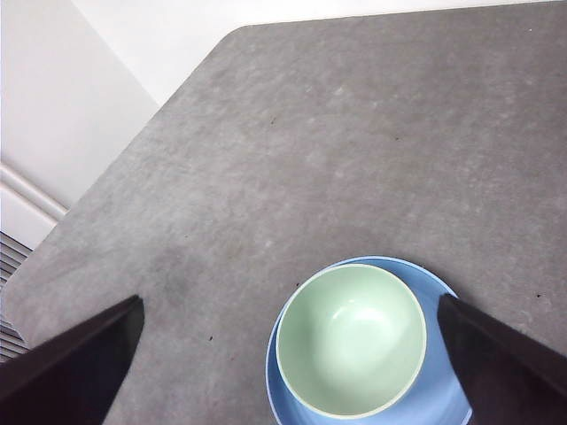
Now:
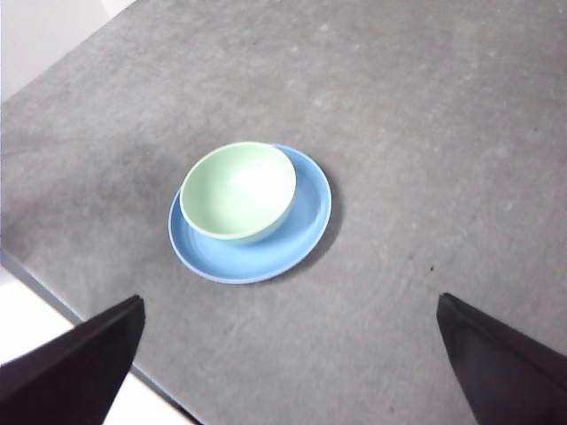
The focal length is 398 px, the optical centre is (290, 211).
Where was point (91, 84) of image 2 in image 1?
[130, 191]
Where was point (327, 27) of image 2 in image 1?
[342, 89]
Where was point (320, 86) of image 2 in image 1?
[339, 155]
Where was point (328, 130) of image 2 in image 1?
[352, 204]
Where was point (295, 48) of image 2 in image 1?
[312, 119]
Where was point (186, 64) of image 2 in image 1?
[211, 156]
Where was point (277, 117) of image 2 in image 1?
[298, 197]
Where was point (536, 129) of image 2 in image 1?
out of view
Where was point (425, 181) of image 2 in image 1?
[470, 253]
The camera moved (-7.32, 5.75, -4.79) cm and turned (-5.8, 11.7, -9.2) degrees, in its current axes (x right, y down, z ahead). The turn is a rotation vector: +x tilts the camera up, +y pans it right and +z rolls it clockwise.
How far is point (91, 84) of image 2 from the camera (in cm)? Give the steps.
In image 1: (130, 191)
Lens distortion: small
Corrected for the turn = (130, 191) rotated by (5.8, -11.7, 9.2) degrees = (32, 110)
Parallax in x = 32 - 91 = -59 px
Pixels from centre = 32 - 290 = -258 px
Depth = (focal length · move right - pixels from centre · move ahead) / parallax = (398 · (-7.32) - (-258) · (-4.79)) / (-59) = (-2913.36 - 1235.82) / (-59) = -4149.18 / (-59) = 70.3 cm
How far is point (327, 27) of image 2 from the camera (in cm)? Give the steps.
In image 1: (342, 89)
Lens distortion: small
Corrected for the turn = (342, 89) rotated by (5.8, -11.7, 9.2) degrees = (284, 49)
Parallax in x = 284 - 327 = -43 px
Pixels from centre = 284 - 290 = -6 px
Depth = (focal length · move right - pixels from centre · move ahead) / parallax = (398 · (-7.32) - (-6) · (-4.79)) / (-43) = (-2913.36 - 28.74) / (-43) = -2942.1 / (-43) = 68.4 cm
